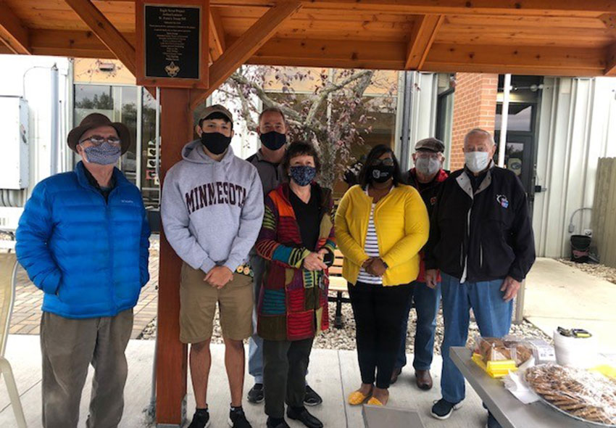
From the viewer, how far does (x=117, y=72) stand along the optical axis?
9.49 meters

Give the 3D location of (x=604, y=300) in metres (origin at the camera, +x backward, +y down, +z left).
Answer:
(-6.66, 1.23, -4.20)

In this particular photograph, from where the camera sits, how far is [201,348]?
3021 millimetres

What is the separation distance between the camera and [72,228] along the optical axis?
8.31 ft

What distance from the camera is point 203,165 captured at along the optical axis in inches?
112

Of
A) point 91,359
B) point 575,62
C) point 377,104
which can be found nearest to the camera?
point 91,359

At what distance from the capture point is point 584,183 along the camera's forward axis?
9.33m

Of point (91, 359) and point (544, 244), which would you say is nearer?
point (91, 359)

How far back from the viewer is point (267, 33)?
293 cm

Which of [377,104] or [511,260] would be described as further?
[377,104]

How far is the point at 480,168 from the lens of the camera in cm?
319

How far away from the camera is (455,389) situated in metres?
3.38

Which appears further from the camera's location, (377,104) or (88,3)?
(377,104)

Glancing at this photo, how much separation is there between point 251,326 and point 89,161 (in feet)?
4.48

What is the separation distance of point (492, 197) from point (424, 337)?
1.36 meters

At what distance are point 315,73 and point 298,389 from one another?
6230 millimetres

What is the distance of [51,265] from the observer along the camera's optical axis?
98.4 inches

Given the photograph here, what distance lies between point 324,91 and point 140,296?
364cm

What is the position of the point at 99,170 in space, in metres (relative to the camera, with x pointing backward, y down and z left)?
(-2.67, -0.24, 1.18)

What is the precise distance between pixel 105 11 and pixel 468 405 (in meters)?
4.30

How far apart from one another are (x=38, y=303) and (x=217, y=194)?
431 centimetres

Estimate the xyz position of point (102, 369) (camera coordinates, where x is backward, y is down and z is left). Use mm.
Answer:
(-2754, 909, 1201)

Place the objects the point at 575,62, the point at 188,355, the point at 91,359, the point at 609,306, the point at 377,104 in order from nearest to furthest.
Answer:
the point at 91,359 → the point at 188,355 → the point at 575,62 → the point at 609,306 → the point at 377,104
